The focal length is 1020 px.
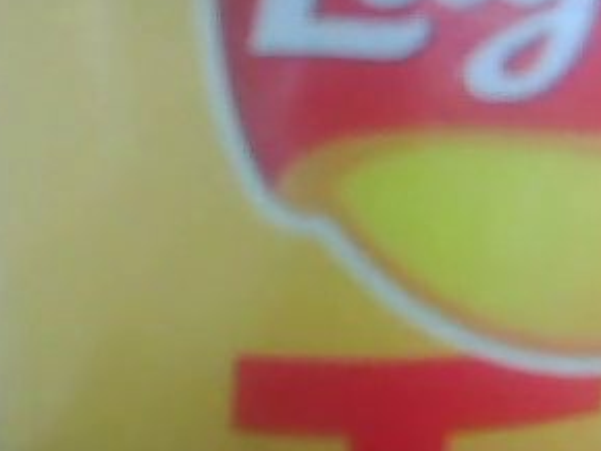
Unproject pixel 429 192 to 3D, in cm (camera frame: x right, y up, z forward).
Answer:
(0.8, 0.2, 6.2)

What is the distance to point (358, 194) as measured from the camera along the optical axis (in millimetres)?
61

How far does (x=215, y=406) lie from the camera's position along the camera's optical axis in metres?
0.066

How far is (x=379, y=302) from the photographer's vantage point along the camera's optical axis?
6.3cm

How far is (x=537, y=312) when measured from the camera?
0.064 metres

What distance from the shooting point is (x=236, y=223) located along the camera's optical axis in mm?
63

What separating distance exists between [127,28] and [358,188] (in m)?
0.017

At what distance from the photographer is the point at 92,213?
66mm

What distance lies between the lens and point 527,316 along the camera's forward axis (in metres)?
0.064

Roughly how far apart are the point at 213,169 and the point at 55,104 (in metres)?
0.011

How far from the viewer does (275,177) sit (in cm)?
6.2

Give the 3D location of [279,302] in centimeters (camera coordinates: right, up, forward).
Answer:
(-0.1, -0.5, 6.3)

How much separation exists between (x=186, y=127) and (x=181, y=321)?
1.2cm

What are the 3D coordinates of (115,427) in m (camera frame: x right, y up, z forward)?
(-0.012, -0.014, 0.070)

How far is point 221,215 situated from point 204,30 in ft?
0.036

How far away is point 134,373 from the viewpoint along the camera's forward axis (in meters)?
0.068

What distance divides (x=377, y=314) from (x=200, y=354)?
1.2 centimetres
